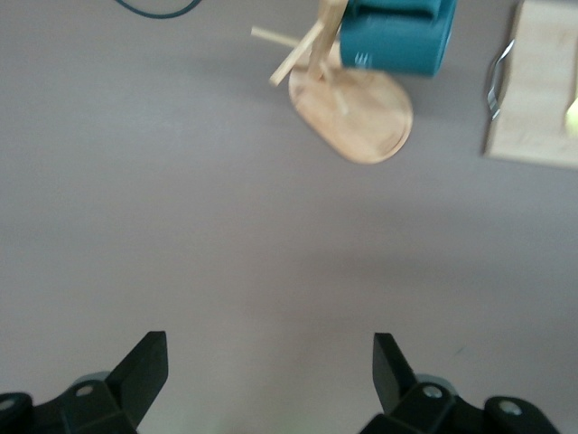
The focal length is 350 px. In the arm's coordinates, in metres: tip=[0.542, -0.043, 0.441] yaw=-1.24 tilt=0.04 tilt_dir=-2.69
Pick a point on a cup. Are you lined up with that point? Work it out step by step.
Cup: at (393, 42)
Going straight down, the gripper lands at: (284, 222)
Error right in the picture ≈ 0.111 m
Error up in the picture ≈ 0.206 m
Picture right, in the arm's axes = (cos(yaw), sin(yaw)) = (cos(-1.24), sin(-1.24)) = (0.325, -0.946)
Picture up, in the arm's axes = (-sin(yaw), cos(yaw)) = (0.946, 0.325)
Move = error right × picture right + error up × picture up = 0.111 × (0.325, -0.946) + 0.206 × (0.946, 0.325) = (0.231, -0.038) m
Goal = tip + move = (0.542, -0.043) + (0.231, -0.038) = (0.773, -0.081) m
Distance to move = √(0.231² + (-0.038)²) = 0.234 m
Lined up (within 0.02 m)? 0.234 ≥ 0.02, so no
